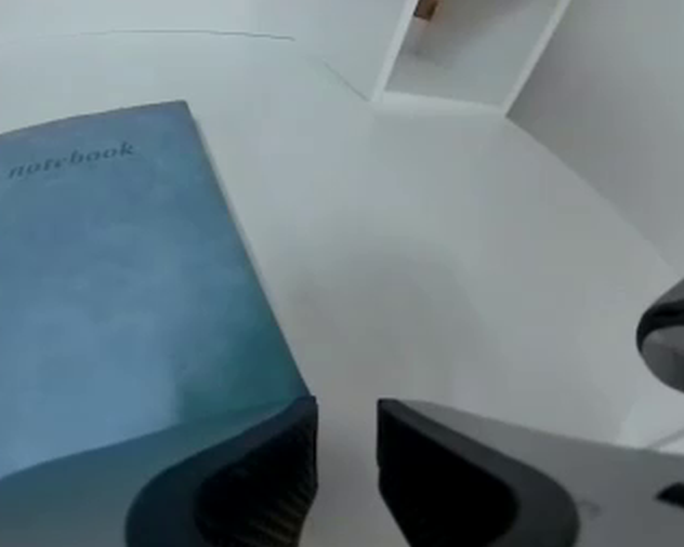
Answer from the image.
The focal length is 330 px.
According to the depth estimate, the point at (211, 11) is 34.7 centimetres from the camera.
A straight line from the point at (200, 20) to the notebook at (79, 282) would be 42.5 centimetres long.
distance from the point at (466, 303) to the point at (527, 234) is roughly 12.5 centimetres
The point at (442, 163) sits 29.3 centimetres from the camera.
